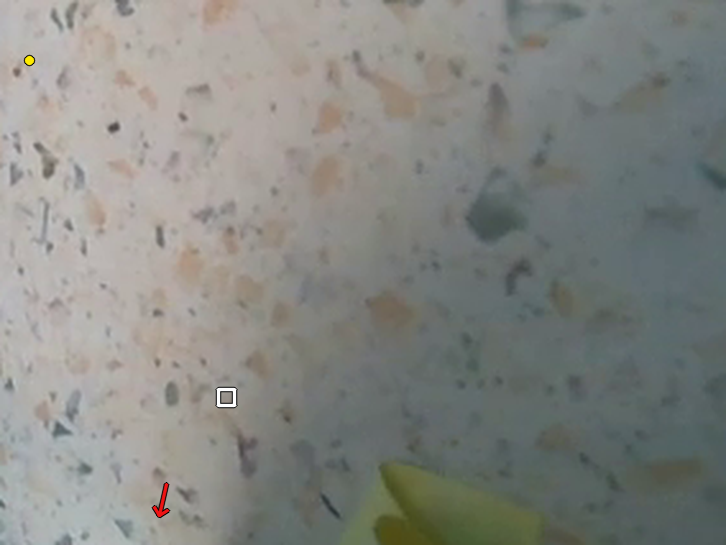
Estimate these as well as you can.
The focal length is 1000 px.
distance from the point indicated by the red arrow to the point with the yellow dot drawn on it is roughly 4.6 cm
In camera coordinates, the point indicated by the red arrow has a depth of 9.5 cm.
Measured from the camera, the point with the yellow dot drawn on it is 9.6 cm away.
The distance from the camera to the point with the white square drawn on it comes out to 8.7 cm.
